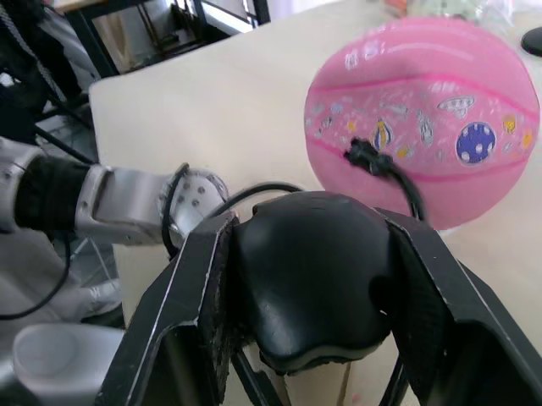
In camera coordinates, point (x=500, y=21) has a depth of 0.506 m.
In camera coordinates, point (x=463, y=285) has a depth of 0.062 m.
In camera coordinates, point (x=83, y=289) has a depth of 1.122 m.
In camera coordinates, point (x=486, y=104) has a depth of 0.207 m.
In camera coordinates, point (x=460, y=214) has a depth of 0.236 m.
In camera coordinates, point (x=342, y=254) has a depth of 0.071 m.
In camera coordinates, point (x=284, y=255) has a depth of 0.072 m.
Going straight from point (x=342, y=254) to point (x=460, y=214) covers 0.205 m.
